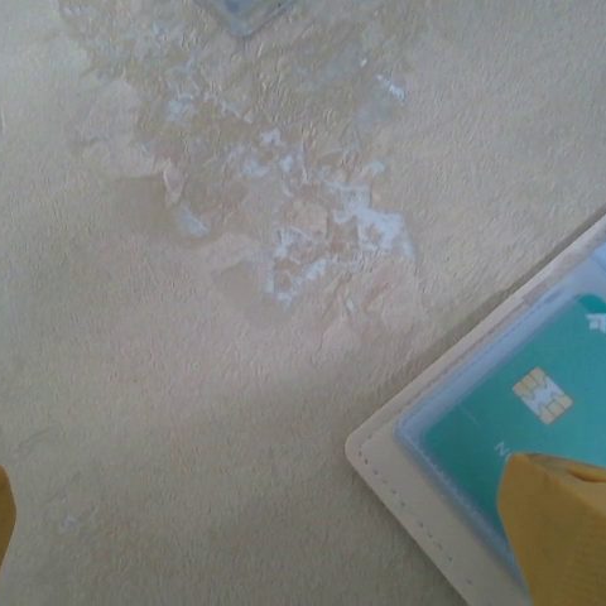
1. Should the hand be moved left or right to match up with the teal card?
right
